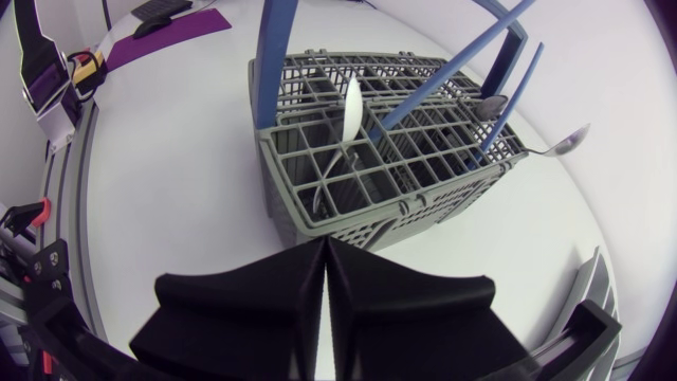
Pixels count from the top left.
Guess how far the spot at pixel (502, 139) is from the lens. 0.163 meters
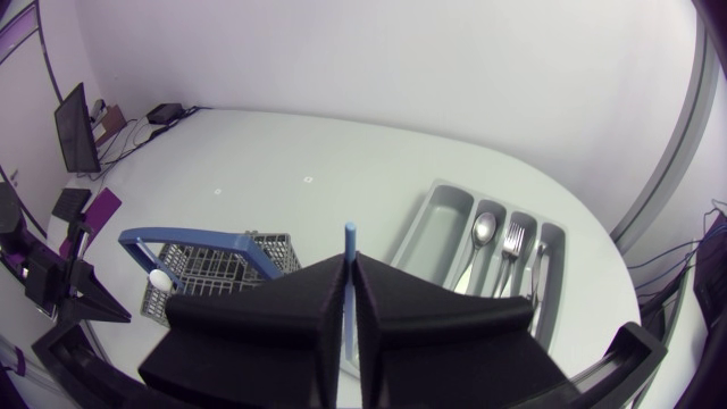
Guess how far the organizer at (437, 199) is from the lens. 0.468 meters
